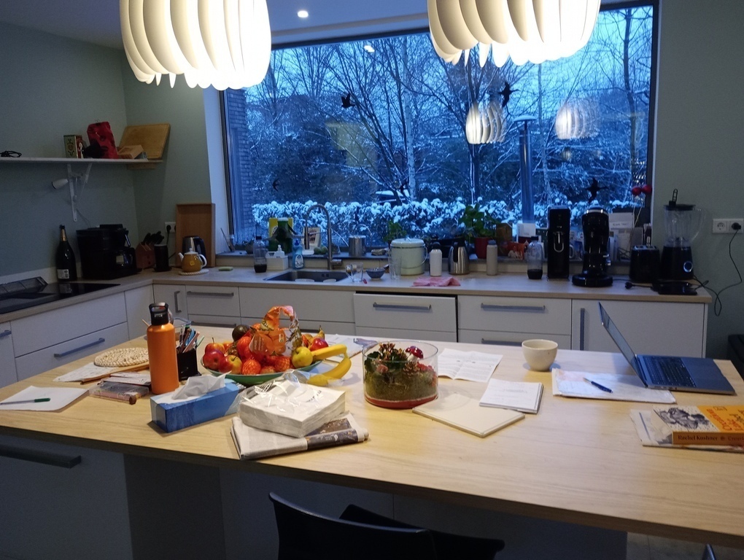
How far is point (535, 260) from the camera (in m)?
3.478
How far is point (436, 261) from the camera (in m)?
3.704
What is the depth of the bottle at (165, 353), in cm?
179.6
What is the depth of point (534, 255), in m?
3.478
